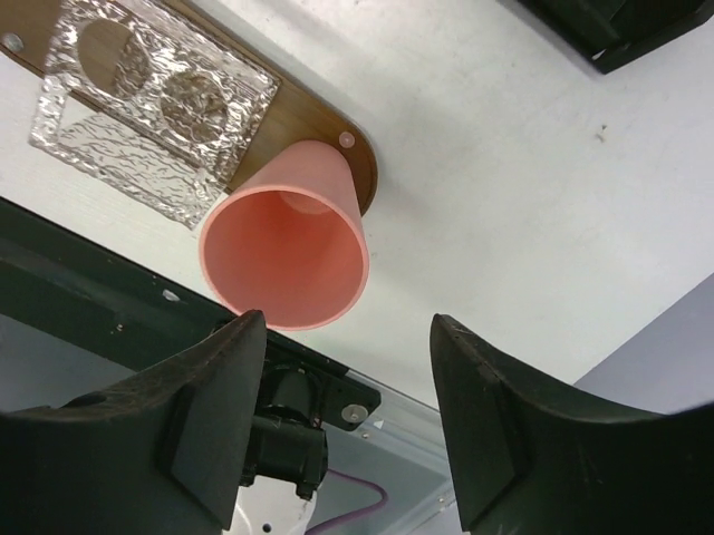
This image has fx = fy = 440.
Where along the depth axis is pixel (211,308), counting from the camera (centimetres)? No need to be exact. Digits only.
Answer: 44
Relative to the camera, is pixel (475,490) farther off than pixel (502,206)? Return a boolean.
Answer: false
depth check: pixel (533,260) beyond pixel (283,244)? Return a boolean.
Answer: true
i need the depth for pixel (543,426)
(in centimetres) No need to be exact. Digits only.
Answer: 6
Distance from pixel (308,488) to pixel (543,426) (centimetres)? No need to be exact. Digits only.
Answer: 32
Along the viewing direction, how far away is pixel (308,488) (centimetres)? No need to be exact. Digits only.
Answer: 33
